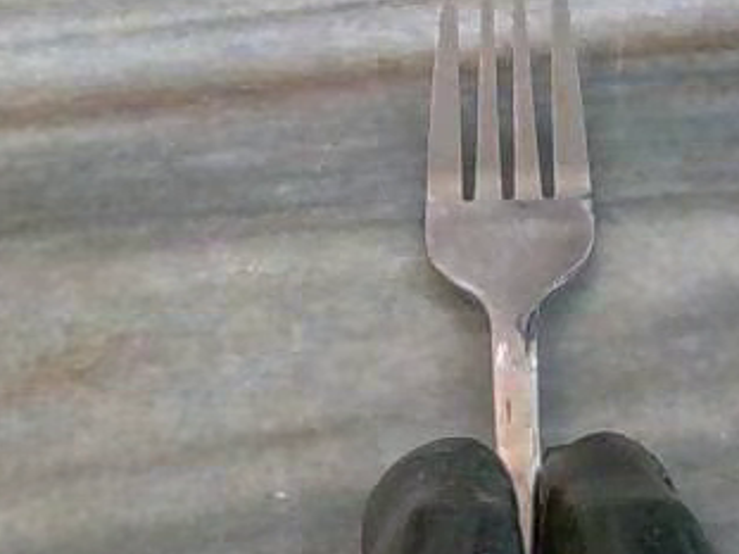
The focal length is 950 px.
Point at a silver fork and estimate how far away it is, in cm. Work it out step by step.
Position in the image: (509, 250)
Edges: (428, 255), (588, 255)
Size in pixels = 588 - 428 = 160 px
Actual size ≈ 2.2 cm
Distance from the camera = focal length · actual size / size in pixels = 950 · 2.2 / 160 = 13.1 cm
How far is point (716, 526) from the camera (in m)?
0.110
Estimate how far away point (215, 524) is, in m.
0.115
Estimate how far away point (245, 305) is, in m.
0.134
